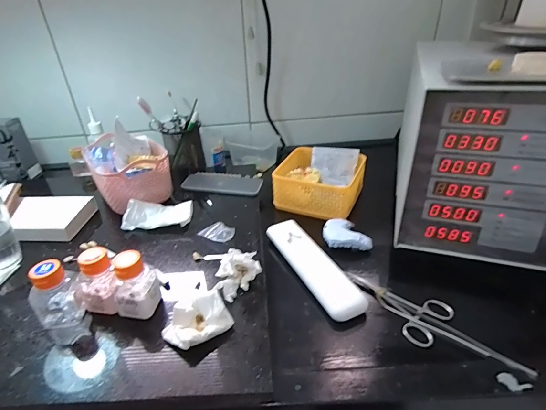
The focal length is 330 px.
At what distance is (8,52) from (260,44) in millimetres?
468

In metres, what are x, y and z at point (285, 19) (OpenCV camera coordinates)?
(0.022, -0.368, 0.667)

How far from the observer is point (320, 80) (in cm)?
77.0

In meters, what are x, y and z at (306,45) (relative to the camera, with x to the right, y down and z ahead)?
(0.069, -0.338, 0.716)

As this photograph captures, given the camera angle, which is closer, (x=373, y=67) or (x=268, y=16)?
(x=268, y=16)

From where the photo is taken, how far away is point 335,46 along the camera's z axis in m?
0.737

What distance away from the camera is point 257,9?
2.163 feet

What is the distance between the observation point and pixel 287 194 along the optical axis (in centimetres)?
56.2

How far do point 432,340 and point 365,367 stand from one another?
77 mm

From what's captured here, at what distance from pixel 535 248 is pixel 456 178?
0.116 meters

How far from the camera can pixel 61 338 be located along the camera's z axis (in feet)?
1.172

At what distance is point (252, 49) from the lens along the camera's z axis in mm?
696

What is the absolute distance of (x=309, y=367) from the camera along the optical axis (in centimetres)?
33.7

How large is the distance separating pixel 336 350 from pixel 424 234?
0.184 m

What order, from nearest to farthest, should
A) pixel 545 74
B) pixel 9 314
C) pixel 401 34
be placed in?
1. pixel 545 74
2. pixel 9 314
3. pixel 401 34

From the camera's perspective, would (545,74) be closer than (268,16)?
Yes

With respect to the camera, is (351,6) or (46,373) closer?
(46,373)

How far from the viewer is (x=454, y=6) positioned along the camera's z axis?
0.692 meters

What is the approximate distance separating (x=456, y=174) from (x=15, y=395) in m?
0.504

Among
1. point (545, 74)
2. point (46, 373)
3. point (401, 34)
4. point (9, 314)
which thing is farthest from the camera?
point (401, 34)

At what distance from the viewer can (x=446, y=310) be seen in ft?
1.271

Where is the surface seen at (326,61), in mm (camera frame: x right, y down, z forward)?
(117, -317, 750)

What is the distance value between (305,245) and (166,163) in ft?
0.854
